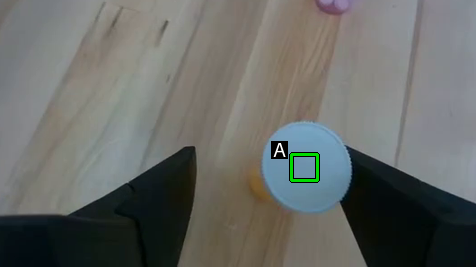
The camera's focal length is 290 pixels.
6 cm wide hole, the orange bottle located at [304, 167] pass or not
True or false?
true
